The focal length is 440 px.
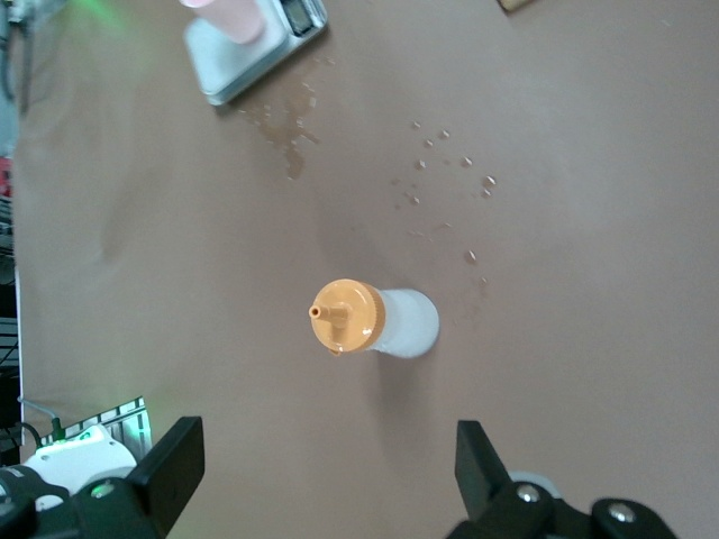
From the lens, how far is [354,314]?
1.018 ft

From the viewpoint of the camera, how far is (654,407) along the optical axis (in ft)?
1.181

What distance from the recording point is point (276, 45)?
0.572m

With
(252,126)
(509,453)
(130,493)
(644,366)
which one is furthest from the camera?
(252,126)

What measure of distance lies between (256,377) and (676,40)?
56.0 cm

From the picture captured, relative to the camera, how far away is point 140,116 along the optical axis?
0.713m

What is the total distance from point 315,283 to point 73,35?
77.9 cm

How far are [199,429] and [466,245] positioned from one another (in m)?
0.354

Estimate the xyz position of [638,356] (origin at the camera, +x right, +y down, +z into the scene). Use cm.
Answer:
(23.8, 7.4, 37.1)

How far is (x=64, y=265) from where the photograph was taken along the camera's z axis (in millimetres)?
722

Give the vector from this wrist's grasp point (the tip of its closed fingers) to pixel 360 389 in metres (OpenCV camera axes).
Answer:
(0.009, 0.067, 0.305)

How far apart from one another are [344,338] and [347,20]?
1.517ft

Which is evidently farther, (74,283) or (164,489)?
(74,283)

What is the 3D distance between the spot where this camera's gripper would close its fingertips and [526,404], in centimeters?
29.4

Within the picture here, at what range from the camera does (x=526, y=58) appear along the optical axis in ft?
1.517

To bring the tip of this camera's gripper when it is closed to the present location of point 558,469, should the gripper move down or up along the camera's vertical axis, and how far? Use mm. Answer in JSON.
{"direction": "down", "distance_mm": 115}

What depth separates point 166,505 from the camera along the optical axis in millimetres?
121

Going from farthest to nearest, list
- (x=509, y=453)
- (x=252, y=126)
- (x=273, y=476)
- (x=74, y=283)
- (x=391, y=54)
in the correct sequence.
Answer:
1. (x=74, y=283)
2. (x=252, y=126)
3. (x=391, y=54)
4. (x=273, y=476)
5. (x=509, y=453)

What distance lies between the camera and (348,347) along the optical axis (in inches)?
12.20

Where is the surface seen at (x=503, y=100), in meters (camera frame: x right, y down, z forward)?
(0.152, -0.183, 0.463)

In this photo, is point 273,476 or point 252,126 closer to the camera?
point 273,476

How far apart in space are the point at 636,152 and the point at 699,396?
22.0 centimetres

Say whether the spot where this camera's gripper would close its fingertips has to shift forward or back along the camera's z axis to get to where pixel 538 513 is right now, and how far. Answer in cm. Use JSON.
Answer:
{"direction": "back", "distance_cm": 6.7}

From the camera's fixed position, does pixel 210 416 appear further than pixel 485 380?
Yes

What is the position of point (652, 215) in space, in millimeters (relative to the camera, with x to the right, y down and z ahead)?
(260, -51, 387)

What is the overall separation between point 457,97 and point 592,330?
28.6cm

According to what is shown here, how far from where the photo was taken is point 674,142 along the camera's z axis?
15.38 inches
